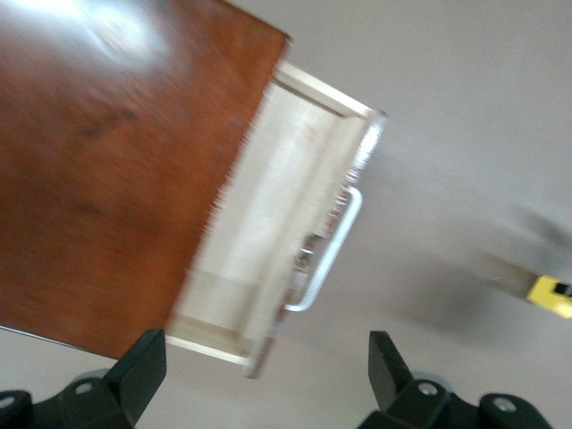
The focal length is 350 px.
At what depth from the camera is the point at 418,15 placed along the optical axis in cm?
50.5

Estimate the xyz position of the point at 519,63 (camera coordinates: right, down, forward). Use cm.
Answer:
(36.6, -24.6, 54.3)

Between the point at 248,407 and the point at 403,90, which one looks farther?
the point at 248,407

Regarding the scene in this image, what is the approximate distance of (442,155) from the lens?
56.1cm

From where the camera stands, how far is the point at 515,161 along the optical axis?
58.1 centimetres

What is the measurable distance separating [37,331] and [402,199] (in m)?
0.508

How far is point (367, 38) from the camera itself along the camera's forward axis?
50.3 centimetres

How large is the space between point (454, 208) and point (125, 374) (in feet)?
1.913

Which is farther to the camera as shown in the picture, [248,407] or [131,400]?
[248,407]

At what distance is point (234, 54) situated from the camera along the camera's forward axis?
0.945 feet

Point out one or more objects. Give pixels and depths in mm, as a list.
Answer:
- yellow block (550,295): 607 mm
- drawer (286,214): 429 mm

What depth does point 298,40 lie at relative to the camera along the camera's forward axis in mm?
491

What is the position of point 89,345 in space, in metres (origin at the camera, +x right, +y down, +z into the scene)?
(-0.192, 0.123, 0.331)

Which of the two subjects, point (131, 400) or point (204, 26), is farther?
point (204, 26)

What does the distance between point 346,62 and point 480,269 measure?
1.409 feet

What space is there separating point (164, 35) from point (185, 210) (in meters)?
0.146

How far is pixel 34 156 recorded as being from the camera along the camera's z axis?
287 millimetres

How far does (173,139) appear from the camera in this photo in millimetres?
298
